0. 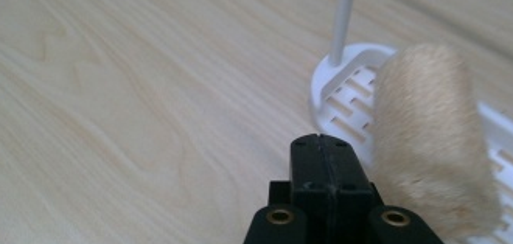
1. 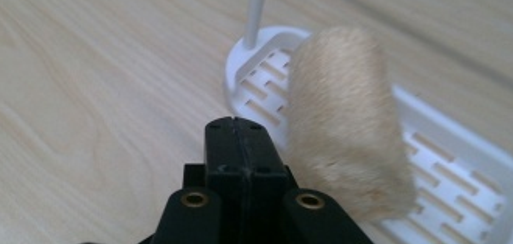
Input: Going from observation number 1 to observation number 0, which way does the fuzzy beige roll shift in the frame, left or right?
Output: right
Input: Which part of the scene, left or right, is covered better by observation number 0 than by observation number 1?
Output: left
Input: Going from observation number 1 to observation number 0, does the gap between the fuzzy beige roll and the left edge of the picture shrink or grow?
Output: grow
